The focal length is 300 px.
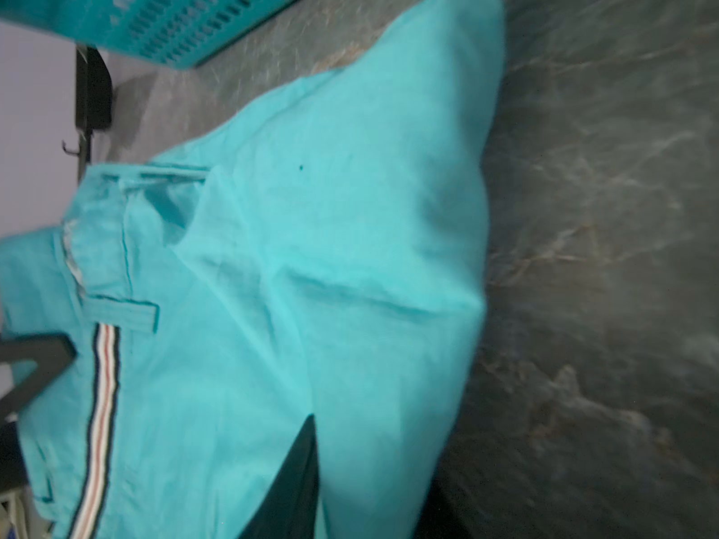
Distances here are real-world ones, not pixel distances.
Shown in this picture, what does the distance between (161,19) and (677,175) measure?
23.4cm

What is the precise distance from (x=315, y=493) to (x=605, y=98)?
4.53 inches

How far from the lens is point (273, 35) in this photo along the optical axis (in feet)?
0.536

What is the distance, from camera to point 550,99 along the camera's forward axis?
83mm

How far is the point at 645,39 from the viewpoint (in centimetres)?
7.4

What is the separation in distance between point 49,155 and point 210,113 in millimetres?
487

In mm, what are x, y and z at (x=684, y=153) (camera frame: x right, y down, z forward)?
(71, -24, 69)

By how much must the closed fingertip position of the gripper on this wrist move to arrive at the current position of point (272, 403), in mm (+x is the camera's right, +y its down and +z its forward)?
(-29, -3, 16)

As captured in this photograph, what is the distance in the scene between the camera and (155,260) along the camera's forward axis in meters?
0.154

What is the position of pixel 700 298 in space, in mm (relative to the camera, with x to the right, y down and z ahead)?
(71, 6, 66)

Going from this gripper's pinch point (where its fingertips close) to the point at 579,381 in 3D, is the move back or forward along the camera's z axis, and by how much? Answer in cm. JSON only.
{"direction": "back", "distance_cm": 1.8}

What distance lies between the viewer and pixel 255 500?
111mm

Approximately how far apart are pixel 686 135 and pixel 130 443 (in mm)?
250

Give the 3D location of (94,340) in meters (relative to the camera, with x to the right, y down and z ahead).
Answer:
(-0.154, 0.038, 0.169)

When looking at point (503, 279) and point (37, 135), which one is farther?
point (37, 135)

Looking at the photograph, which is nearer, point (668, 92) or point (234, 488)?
point (668, 92)

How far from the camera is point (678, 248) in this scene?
0.068 m

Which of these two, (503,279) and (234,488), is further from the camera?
(234,488)

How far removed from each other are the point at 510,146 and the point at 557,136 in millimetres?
11

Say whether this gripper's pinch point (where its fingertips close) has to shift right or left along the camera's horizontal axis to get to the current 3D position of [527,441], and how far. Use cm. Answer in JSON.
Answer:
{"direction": "right", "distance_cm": 4.8}

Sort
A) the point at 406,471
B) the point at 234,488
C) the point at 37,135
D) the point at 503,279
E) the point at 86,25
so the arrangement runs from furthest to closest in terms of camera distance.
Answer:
the point at 37,135
the point at 86,25
the point at 234,488
the point at 503,279
the point at 406,471

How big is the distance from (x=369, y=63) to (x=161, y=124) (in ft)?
0.843

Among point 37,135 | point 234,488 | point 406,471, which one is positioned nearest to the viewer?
point 406,471

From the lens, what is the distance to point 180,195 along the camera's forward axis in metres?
0.155

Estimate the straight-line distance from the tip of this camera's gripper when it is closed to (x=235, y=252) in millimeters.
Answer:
79

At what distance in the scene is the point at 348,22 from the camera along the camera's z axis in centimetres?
13.0

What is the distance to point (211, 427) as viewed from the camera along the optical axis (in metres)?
0.126
